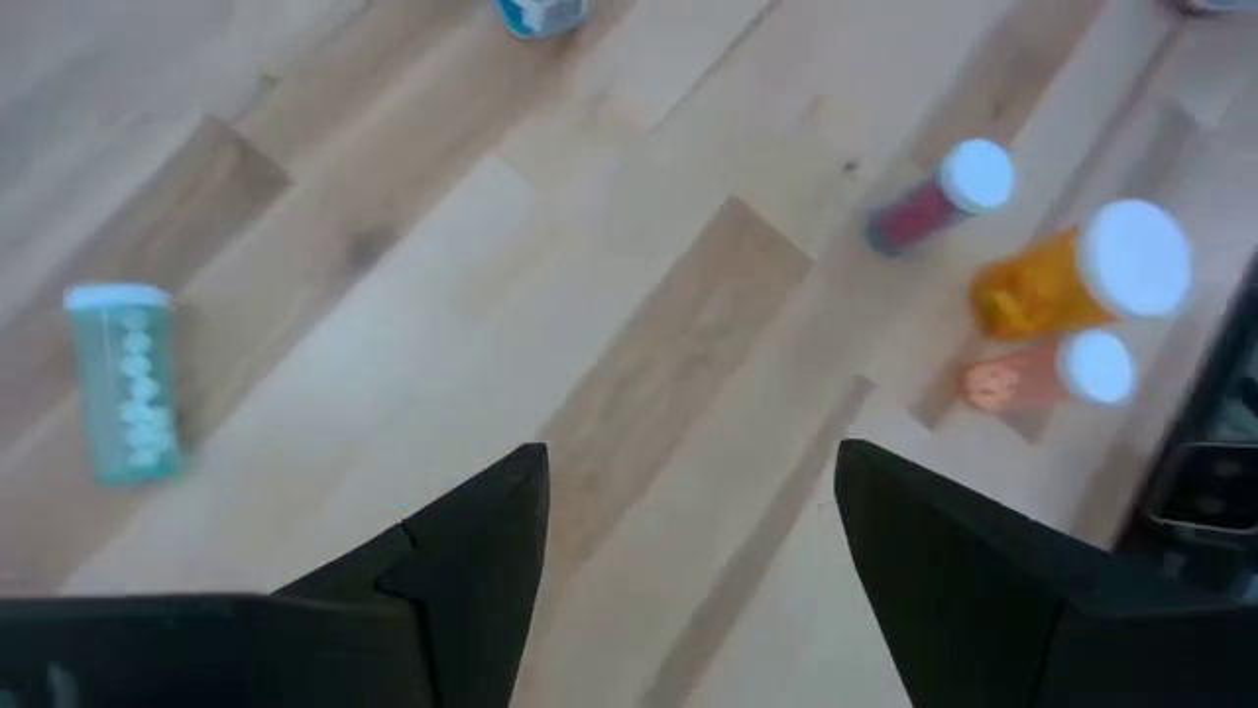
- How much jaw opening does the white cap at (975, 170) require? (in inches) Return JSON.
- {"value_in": 1.1}
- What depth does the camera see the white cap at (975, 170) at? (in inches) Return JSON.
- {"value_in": 9.0}
